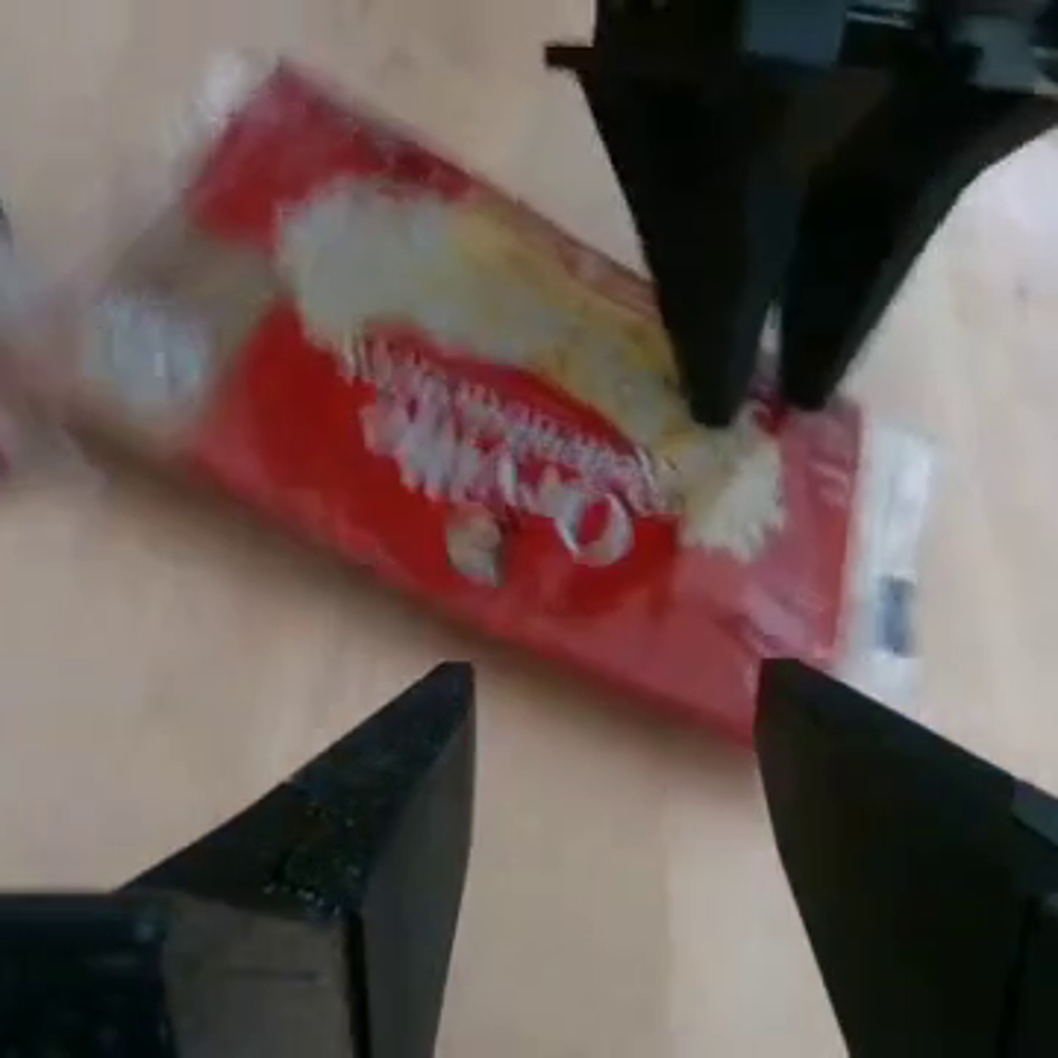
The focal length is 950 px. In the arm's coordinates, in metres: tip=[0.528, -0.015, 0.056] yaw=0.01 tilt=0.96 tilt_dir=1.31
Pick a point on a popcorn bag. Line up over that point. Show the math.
Popcorn bag: pixel (371, 351)
Going straight down, the gripper lands at: (466, 813)
Gap right in the picture ≈ -0.026 m
Gap up in the picture ≈ 0.076 m
Picture right, in the arm's axes = (cos(yaw), sin(yaw)) = (cos(0.01), sin(0.01)) = (1.000, 0.010)
Picture up, in the arm's axes = (-sin(yaw), cos(yaw)) = (-0.010, 1.000)
Move = gap right * picture right + gap up * picture up = -0.026 * (1.000, 0.010) + 0.076 * (-0.010, 1.000) = (-0.027, 0.076) m
Target = tip + move = (0.528, -0.015) + (-0.027, 0.076) = (0.501, 0.061) m
Distance to move = sqrt((-0.027)^2 + 0.076^2) = 0.081 m
Lined up before moving (within 0.02 m)? 0.081 >= 0.02, so no
